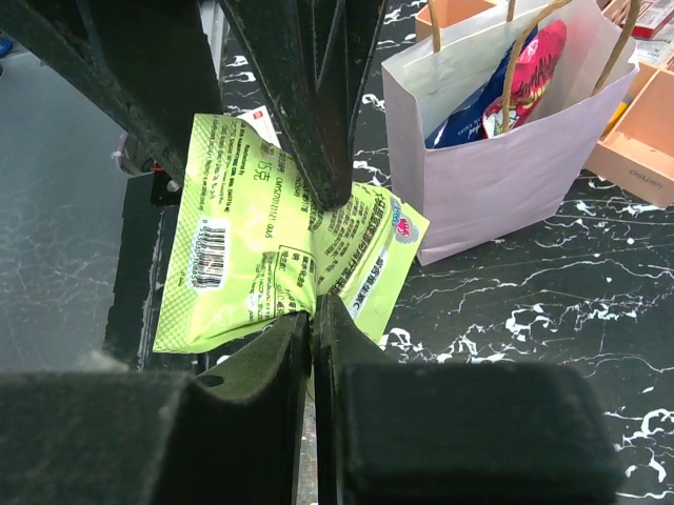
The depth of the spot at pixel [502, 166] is 0.285 meters.
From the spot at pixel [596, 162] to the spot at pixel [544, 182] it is 0.146 meters.
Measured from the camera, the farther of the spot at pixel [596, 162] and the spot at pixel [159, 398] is the spot at pixel [596, 162].
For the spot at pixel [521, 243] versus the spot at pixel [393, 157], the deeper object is the spot at pixel [521, 243].
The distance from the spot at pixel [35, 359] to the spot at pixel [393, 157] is 0.472 meters.
